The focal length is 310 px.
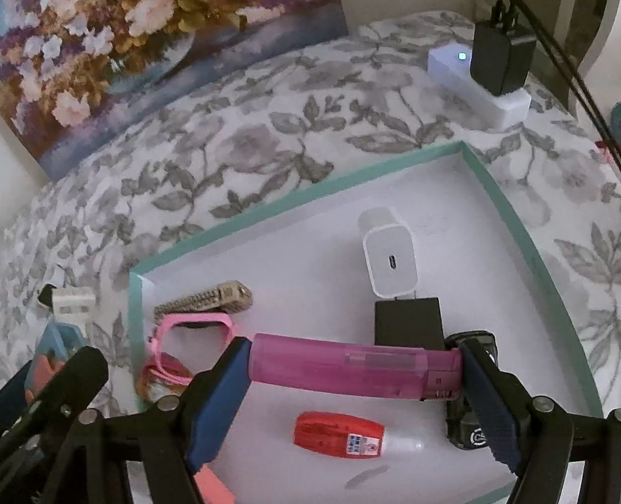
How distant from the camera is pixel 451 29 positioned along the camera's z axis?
0.316 metres

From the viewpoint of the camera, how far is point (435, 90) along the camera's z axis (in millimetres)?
266

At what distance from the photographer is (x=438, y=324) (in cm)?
15.4

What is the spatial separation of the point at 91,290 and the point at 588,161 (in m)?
0.510

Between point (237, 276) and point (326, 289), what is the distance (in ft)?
0.232

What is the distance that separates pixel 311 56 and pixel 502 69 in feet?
0.807

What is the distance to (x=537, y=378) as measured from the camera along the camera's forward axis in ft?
0.473

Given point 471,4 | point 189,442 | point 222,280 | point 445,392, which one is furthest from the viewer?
point 471,4

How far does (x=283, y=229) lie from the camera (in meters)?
0.237

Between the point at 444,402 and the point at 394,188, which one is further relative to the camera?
the point at 394,188

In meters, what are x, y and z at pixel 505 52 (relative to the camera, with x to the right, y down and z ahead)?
(0.145, -0.159, 0.168)

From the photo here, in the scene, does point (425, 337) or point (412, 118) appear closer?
point (425, 337)

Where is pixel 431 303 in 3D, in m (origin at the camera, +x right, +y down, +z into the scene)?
(0.067, 0.029, 0.161)

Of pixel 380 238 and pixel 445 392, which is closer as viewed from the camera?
pixel 445 392

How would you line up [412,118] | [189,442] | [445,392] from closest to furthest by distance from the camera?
1. [189,442]
2. [445,392]
3. [412,118]

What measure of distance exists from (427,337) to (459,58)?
0.896ft

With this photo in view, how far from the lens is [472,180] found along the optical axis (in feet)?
0.671

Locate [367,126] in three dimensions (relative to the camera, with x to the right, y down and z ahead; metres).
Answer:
(0.049, -0.116, 0.265)

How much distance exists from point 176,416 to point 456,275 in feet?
0.594

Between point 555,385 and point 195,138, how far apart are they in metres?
0.411

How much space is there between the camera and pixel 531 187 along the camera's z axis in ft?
0.654

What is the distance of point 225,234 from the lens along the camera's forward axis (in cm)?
23.1

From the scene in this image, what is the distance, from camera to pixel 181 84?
375mm
